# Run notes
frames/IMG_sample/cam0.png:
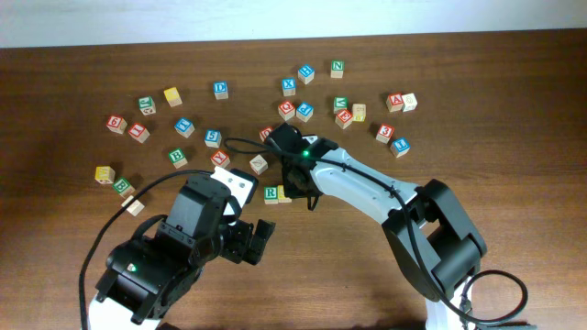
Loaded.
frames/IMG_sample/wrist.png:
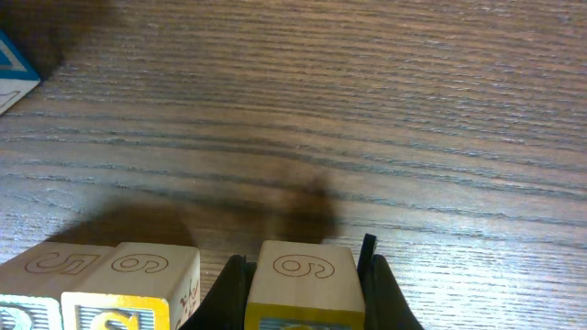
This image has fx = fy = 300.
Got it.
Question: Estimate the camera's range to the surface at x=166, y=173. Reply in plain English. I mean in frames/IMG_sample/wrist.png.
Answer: It's 107 mm away.

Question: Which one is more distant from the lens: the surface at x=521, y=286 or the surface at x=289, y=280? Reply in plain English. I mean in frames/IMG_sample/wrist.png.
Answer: Probably the surface at x=521, y=286.

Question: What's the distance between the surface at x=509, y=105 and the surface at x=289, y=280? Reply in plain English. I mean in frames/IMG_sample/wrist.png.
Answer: Straight line: 96 mm.

